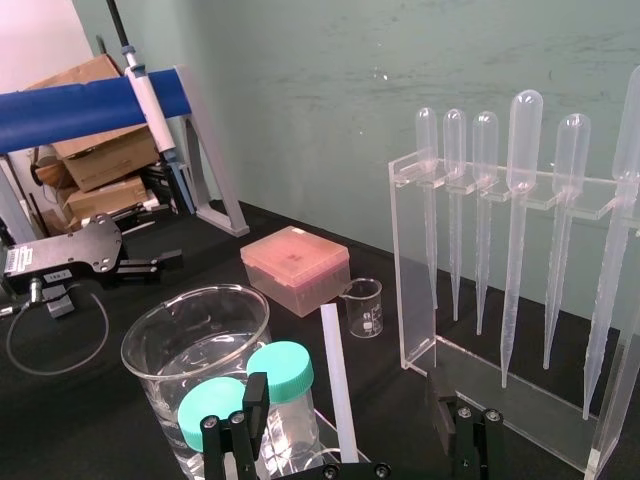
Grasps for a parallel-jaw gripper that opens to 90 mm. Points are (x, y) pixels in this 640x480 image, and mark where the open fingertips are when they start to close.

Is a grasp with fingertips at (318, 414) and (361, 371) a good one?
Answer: No

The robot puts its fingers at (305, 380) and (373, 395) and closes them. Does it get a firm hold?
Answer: Yes

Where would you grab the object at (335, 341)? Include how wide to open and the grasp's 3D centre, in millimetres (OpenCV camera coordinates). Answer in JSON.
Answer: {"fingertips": [[307, 396], [373, 387]], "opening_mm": 30, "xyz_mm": [7, 65, 175]}

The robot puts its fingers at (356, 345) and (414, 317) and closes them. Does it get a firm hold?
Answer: No

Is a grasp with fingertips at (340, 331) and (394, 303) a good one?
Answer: Yes

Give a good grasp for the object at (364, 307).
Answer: [[335, 315], [393, 309]]

